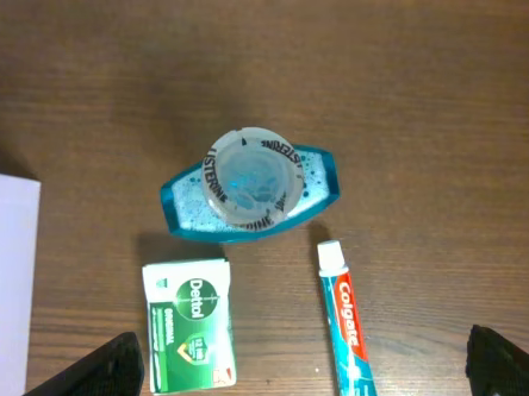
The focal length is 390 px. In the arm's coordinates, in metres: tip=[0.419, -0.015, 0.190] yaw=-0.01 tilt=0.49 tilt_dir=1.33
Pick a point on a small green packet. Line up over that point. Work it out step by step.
Small green packet: at (187, 286)
Spot straight below the gripper: (259, 271)
Offset right in the picture: about -0.050 m
Offset up in the picture: about -0.006 m
Picture right, in the arm's axes = (cos(yaw), sin(yaw)) = (cos(-0.01), sin(-0.01)) = (1.000, -0.010)
Picture up, in the arm's axes = (-sin(yaw), cos(yaw)) = (0.010, 1.000)
Move = offset right * picture right + offset up * picture up = -0.050 * (1.000, -0.010) + (-0.006) * (0.010, 1.000) = (-0.050, -0.005) m
New position = tip + move = (0.419, -0.015) + (-0.050, -0.005) = (0.369, -0.020) m
Length of the move = sqrt((-0.050)^2 + (-0.005)^2) = 0.050 m
Lined up to begin with (within 0.02 m)? 0.050 >= 0.02, so no
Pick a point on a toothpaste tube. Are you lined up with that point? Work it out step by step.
Toothpaste tube: at (350, 358)
Spot straight below the gripper: (259, 271)
Offset right in the picture: about 0.066 m
Offset up in the picture: about -0.061 m
Picture right, in the arm's axes = (cos(yaw), sin(yaw)) = (cos(-0.01), sin(-0.01)) = (1.000, -0.010)
Picture up, in the arm's axes = (-sin(yaw), cos(yaw)) = (0.010, 1.000)
Move = offset right * picture right + offset up * picture up = 0.066 * (1.000, -0.010) + (-0.061) * (0.010, 1.000) = (0.065, -0.062) m
New position = tip + move = (0.419, -0.015) + (0.065, -0.062) = (0.484, -0.077) m
Length of the move = sqrt(0.065^2 + (-0.062)^2) = 0.090 m
Lined up (within 0.02 m)? 0.090 >= 0.02, so no
